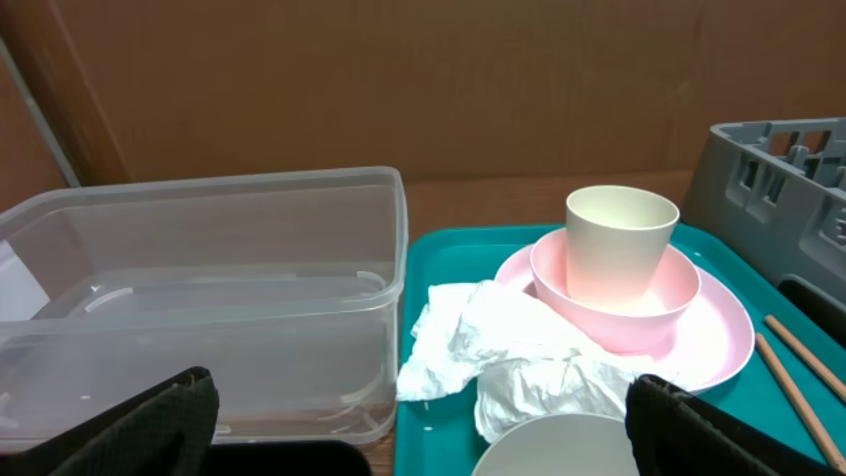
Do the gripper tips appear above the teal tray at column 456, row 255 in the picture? No.
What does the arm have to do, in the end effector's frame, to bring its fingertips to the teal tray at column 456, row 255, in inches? The TCP reaches the teal tray at column 456, row 255 after a tool-frame translation of 1.3 in to the right, 5.3 in down and 12.3 in forward.
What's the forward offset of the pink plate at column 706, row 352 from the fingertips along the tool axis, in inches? Around 6.3 in forward.
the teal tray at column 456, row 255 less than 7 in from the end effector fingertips No
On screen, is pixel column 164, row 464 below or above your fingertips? Pixel column 164, row 464 appears below the fingertips in the photo.
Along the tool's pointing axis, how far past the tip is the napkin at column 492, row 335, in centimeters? The napkin at column 492, row 335 is 15.1 cm ahead.
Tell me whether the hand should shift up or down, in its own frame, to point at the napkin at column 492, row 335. In the tool frame, pointing straight at the napkin at column 492, row 335 requires the gripper to move down.
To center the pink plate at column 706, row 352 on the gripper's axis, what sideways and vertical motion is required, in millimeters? The gripper should go 196 mm to the right and 128 mm down.
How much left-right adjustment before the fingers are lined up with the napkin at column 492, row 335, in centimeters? 4.4 cm to the right, more or less.
